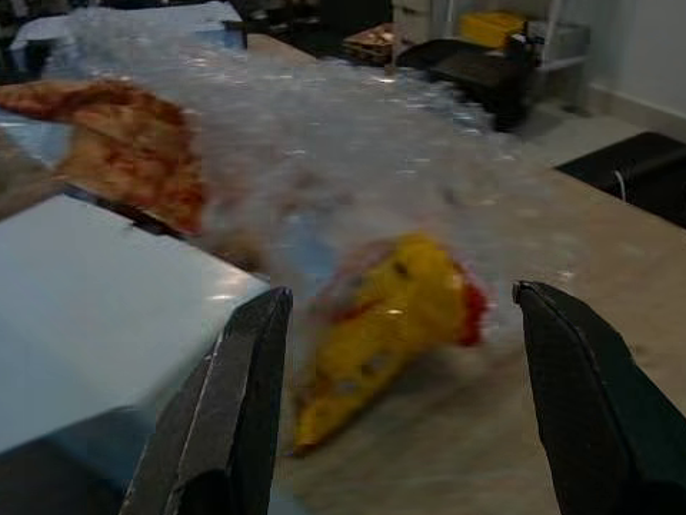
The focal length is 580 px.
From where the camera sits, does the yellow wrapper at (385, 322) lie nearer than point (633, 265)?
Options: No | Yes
Yes
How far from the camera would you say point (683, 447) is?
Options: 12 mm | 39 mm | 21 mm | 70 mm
70 mm
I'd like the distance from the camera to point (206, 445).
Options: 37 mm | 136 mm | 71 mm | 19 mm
71 mm
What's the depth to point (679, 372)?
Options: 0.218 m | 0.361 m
0.218 m
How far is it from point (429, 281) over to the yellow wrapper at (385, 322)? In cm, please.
2.0 cm
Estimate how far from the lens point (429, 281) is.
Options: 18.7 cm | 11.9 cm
18.7 cm
